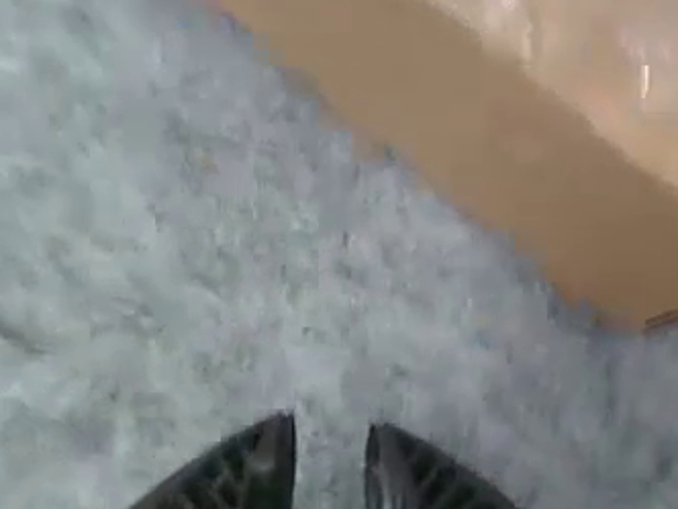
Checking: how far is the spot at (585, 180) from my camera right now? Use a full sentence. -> The spot at (585, 180) has a depth from the camera of 158mm.
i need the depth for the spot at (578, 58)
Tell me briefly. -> The spot at (578, 58) sits 211mm from the camera.
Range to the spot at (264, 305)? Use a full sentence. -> Along the camera's viewing axis, the spot at (264, 305) is 176mm out.
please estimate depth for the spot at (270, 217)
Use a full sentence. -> From the look of it, the spot at (270, 217) is 182mm from the camera.
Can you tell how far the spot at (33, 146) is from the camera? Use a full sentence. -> The z-distance from the camera to the spot at (33, 146) is 178mm.
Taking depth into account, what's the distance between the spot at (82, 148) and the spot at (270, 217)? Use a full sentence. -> The straight-line distance between the spot at (82, 148) and the spot at (270, 217) is 37mm.
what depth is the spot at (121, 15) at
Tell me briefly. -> The scene depth at the spot at (121, 15) is 189mm.
